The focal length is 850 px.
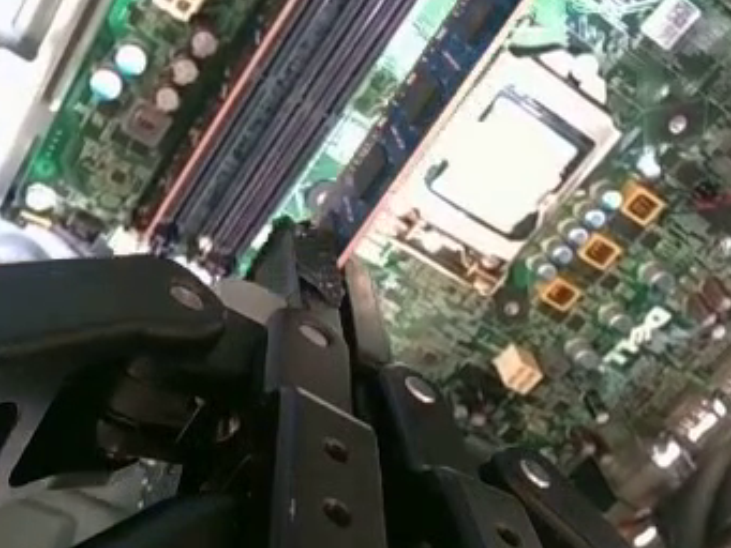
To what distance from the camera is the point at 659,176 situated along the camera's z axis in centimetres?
27.1

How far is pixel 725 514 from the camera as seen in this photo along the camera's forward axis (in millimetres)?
253

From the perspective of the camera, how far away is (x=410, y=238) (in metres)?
0.266

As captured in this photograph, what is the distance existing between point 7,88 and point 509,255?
15.7 cm

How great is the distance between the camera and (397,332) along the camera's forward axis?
287 mm

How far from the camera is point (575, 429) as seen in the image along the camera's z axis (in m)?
0.318

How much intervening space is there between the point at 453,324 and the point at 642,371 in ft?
0.244

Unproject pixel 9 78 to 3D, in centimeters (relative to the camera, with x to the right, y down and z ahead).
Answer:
(-10.0, -5.5, 23.2)

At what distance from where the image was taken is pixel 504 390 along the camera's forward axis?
30.6 centimetres

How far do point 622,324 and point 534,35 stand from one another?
103 mm

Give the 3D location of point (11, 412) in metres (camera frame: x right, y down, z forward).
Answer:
(-0.039, 0.015, 0.089)

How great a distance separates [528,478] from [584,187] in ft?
0.554

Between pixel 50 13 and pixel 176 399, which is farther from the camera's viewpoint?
pixel 50 13

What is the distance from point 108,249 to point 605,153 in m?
0.154

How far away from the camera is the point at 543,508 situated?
0.110 m

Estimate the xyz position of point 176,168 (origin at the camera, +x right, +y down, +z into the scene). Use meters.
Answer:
(-0.052, -0.029, 0.232)

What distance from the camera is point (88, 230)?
252 millimetres

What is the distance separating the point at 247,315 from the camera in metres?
0.125

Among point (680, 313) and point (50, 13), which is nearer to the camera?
point (50, 13)

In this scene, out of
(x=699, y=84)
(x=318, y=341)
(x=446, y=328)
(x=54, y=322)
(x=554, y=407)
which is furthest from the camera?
(x=554, y=407)

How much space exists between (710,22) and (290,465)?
0.214 m

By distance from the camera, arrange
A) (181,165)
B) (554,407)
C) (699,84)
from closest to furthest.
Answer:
(181,165)
(699,84)
(554,407)
